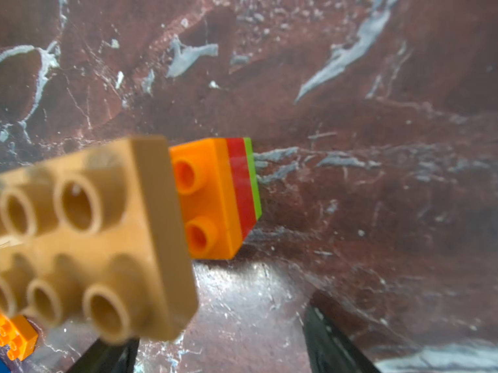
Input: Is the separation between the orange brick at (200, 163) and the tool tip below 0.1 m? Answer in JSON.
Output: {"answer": true}
